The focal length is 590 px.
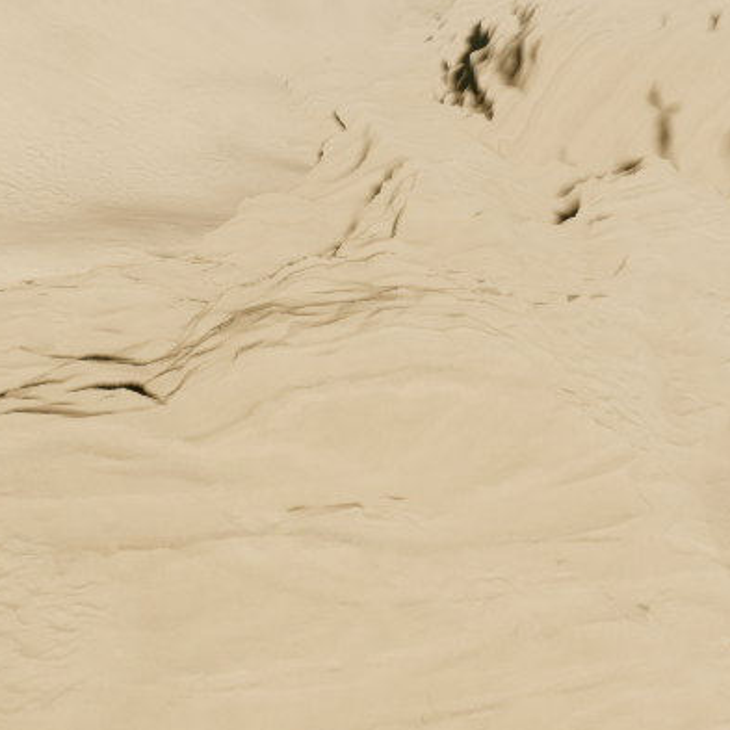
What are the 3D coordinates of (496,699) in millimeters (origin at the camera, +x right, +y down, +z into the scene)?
(3094, 7842, 13306)

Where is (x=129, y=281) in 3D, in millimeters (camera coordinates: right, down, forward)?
(-7267, -2526, 19007)

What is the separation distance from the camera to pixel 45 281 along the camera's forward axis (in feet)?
62.7

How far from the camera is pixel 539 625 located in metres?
13.1

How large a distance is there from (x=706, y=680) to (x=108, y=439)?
14984mm

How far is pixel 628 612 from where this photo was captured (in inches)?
520

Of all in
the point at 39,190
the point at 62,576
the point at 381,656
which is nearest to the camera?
the point at 62,576

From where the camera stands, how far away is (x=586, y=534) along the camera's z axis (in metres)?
14.1

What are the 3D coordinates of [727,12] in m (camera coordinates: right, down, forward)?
(13.43, -12.98, 22.19)

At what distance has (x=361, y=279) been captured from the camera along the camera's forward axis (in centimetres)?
1642

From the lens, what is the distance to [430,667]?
13401mm

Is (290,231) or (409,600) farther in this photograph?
(290,231)

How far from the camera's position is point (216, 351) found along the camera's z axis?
545 inches

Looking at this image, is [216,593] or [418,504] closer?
[216,593]

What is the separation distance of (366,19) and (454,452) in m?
49.6

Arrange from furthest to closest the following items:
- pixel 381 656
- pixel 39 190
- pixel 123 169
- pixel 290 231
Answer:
pixel 123 169, pixel 39 190, pixel 290 231, pixel 381 656

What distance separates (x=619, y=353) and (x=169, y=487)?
13.1m

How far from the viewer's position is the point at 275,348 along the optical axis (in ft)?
42.0

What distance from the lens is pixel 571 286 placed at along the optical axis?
18.8 meters

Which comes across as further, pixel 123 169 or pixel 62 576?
pixel 123 169

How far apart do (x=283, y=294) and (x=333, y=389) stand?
4832 mm

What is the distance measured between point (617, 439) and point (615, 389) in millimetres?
3607

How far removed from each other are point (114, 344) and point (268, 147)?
22.9m
